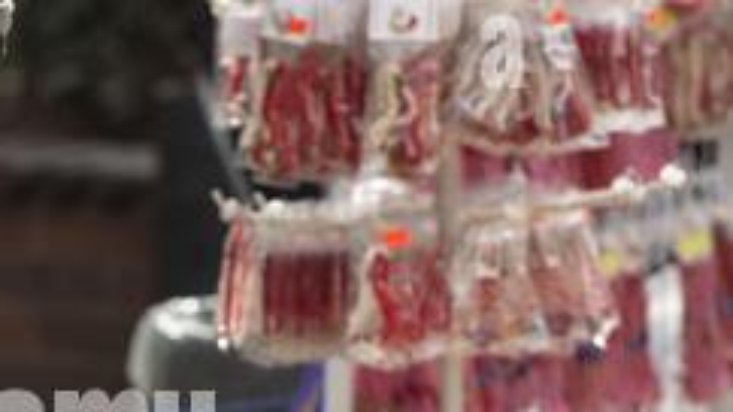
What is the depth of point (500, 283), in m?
6.537
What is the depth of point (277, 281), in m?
6.745
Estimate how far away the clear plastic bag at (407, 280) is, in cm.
657.6
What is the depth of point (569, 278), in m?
6.594
